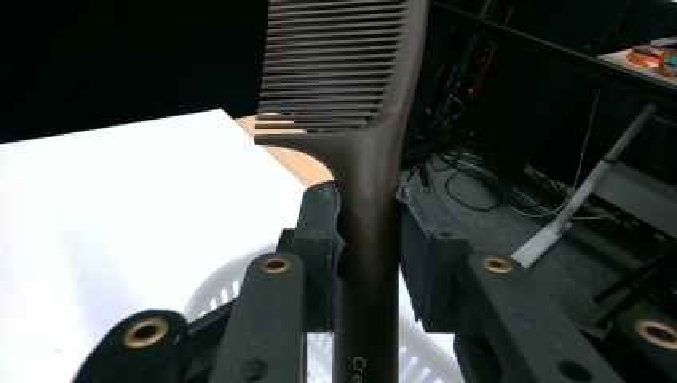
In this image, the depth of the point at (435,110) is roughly 1.7 metres.
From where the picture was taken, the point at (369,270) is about 0.1 metres away.
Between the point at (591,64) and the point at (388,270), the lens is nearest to the point at (388,270).
